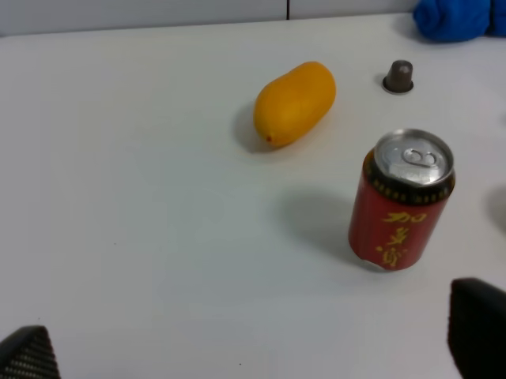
the red soda can real width: 64 millimeters
depth reading for the red soda can: 335 millimeters
the red soda can tip-to-tip length: 119 millimeters
